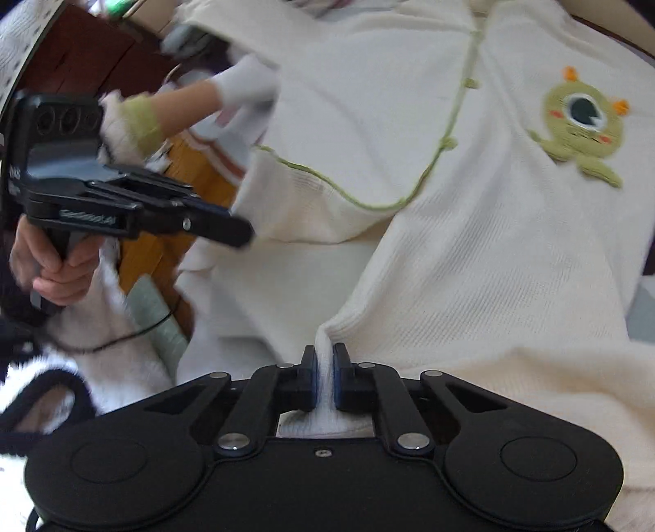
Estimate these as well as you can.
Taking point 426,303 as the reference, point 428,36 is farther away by 10 cm.
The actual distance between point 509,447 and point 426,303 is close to 12 cm.
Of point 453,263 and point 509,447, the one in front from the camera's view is point 509,447.
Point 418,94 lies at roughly 26 cm from the camera.
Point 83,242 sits 17 cm from the camera.
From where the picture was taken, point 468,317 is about 16 cm away.
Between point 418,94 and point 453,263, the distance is 21 cm.
